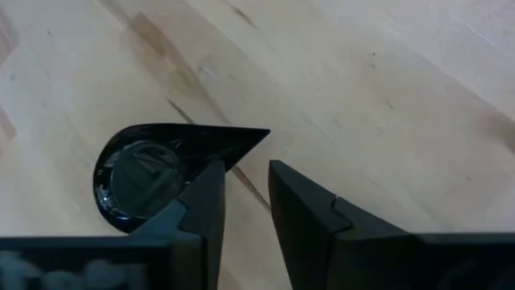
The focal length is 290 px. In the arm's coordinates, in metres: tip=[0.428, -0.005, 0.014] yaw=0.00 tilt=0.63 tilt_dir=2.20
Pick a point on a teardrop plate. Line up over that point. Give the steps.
Teardrop plate: pixel (155, 177)
Spot straight below the gripper: (268, 175)
Error right in the picture ≈ -0.047 m
Error up in the picture ≈ -0.001 m
Picture right, in the arm's axes = (cos(yaw), sin(yaw)) = (cos(0.00), sin(0.00)) = (1.000, 0.000)
Picture up, in the arm's axes = (-sin(yaw), cos(yaw)) = (0.000, 1.000)
Move = error right × picture right + error up × picture up = -0.047 × (1.000, 0.000) + (-0.001) × (0.000, 1.000) = (-0.047, -0.001) m
New position = tip + move = (0.428, -0.005) + (-0.047, -0.001) = (0.381, -0.006) m
Length of the move = √((-0.047)² + (-0.001)²) = 0.047 m
Lined up to begin with (within 0.02 m)? 0.047 ≥ 0.02, so no
